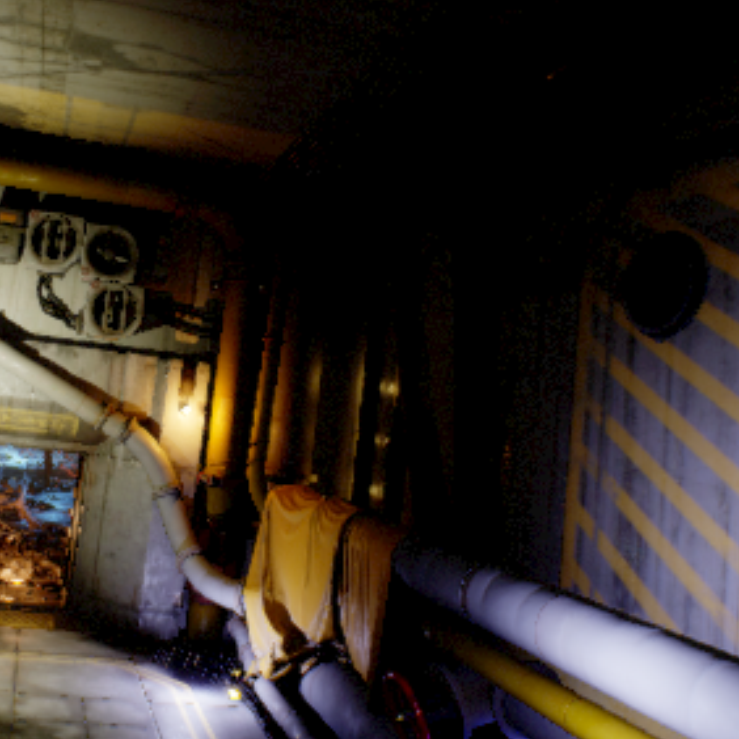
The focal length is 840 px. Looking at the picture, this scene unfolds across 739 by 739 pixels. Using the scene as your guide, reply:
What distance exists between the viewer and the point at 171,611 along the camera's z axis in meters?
12.1

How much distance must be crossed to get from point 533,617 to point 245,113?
7035mm

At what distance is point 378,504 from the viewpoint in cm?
1173

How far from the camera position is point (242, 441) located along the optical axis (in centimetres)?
1304

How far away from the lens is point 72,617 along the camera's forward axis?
39.7ft

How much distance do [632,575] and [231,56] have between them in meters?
6.20

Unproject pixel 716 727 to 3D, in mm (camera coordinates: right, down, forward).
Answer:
(1624, 1738, 4726)

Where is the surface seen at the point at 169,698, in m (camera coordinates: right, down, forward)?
(-2.38, 3.81, 9.74)

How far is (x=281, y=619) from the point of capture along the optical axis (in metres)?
10.3

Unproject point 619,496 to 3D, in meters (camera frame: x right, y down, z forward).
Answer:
(1.91, 1.00, 7.45)

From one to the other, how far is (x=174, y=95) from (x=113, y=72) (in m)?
0.89

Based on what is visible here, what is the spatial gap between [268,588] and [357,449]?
2.35 meters

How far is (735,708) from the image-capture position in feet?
15.2

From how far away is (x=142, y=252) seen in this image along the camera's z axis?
477 inches

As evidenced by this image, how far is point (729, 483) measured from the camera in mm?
6467

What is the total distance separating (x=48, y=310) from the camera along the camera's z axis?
11909 millimetres
